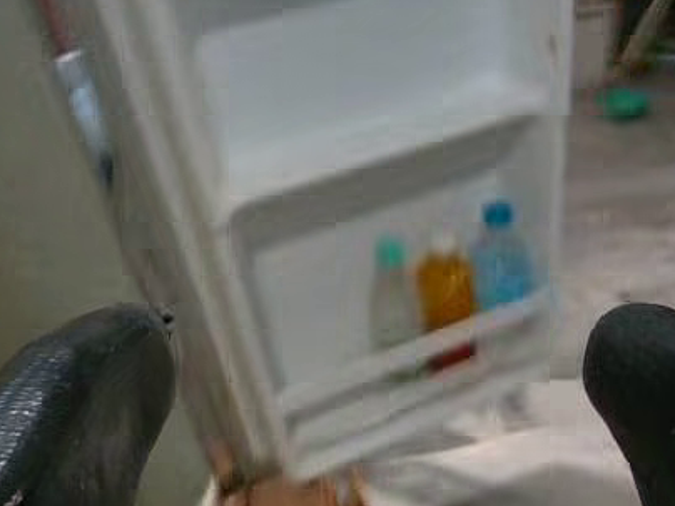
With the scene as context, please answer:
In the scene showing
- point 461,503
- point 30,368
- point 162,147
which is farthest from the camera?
point 461,503

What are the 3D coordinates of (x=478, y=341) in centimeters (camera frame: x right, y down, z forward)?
(15.3, 9.7, 73.9)

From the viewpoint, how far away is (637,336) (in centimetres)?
9.1

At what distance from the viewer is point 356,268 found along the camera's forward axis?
68.8 centimetres

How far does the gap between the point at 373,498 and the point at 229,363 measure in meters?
0.471

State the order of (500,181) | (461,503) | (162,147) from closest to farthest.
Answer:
(162,147)
(500,181)
(461,503)

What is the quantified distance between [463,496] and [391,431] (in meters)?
0.319

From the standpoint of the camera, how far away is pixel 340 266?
2.233 ft

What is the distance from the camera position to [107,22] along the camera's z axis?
50.3 cm

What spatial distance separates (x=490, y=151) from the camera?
68.2cm

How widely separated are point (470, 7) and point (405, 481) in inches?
27.81

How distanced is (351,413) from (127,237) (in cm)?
31.5

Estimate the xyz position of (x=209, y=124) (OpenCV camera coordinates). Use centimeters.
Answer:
(-10.4, -10.4, 56.7)

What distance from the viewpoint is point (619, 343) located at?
0.095 m

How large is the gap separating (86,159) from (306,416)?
361 millimetres

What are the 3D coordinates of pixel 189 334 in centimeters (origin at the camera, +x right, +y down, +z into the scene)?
(-14.5, 8.1, 66.7)

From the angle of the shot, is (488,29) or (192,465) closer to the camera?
(488,29)

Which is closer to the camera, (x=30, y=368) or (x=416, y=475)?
(x=30, y=368)

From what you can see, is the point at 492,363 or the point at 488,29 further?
the point at 492,363

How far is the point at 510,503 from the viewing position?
0.976m

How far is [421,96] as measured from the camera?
62.5 cm

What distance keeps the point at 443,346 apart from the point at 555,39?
310mm

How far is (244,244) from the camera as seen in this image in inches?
24.99
